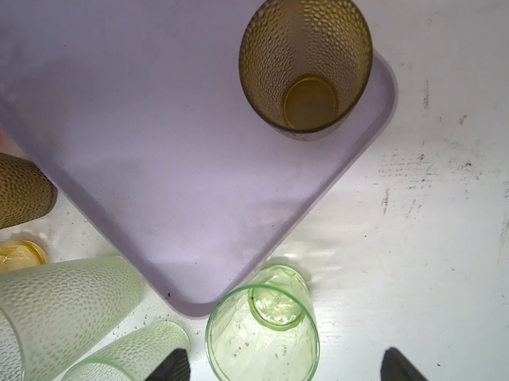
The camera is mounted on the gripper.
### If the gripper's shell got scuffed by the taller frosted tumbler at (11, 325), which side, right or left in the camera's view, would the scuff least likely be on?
Right

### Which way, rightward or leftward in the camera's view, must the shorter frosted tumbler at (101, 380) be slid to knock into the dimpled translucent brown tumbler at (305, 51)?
Rightward

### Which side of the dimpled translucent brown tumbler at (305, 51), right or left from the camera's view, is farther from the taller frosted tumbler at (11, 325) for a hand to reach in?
Right

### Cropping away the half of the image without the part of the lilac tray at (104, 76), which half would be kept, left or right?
Left

